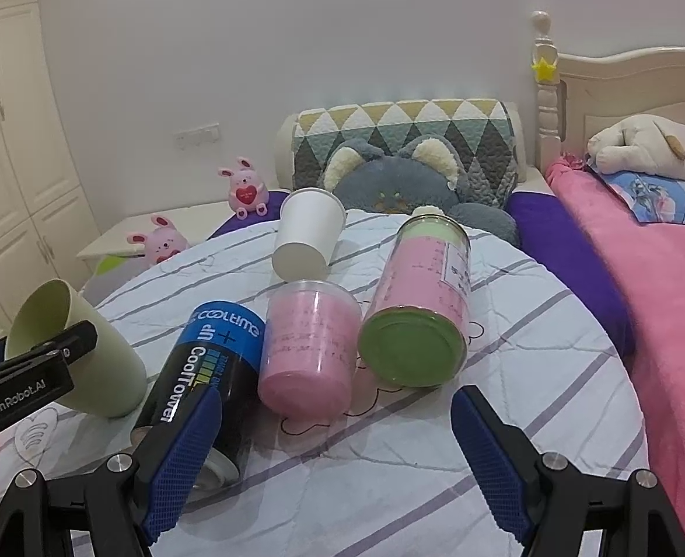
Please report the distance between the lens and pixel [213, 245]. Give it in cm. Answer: I'd estimate 46.2 centimeters.
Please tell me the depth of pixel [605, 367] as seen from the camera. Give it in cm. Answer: Roughly 19.8 centimeters from the viewpoint.
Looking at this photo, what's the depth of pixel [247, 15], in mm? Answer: I'd estimate 988 millimeters.
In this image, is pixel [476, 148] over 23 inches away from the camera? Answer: yep
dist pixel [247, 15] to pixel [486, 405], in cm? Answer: Roughly 136.9 centimeters.
